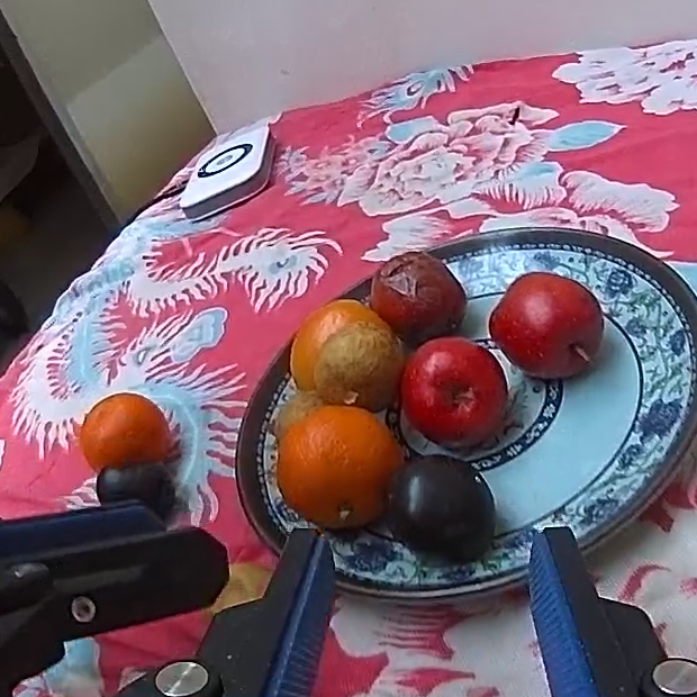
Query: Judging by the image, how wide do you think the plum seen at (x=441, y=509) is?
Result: 26 mm.
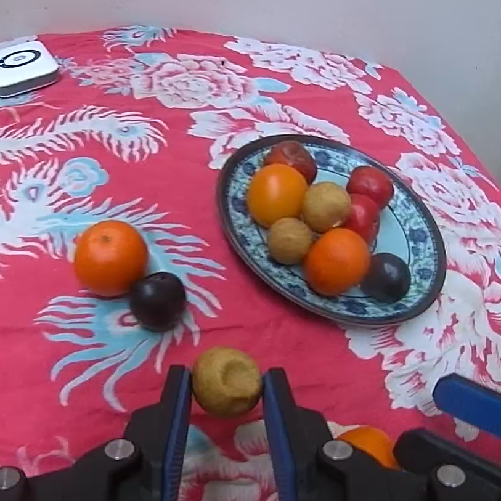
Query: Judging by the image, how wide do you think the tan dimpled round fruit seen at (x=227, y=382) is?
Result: 22 mm.
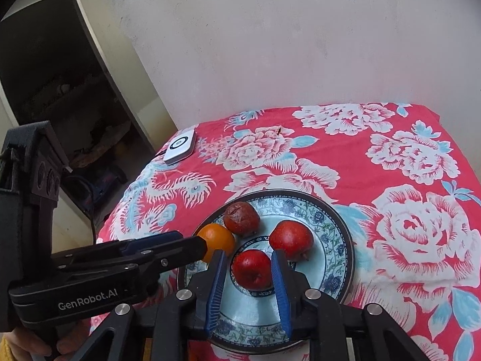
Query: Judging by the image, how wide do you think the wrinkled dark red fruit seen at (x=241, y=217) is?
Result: 33 mm.
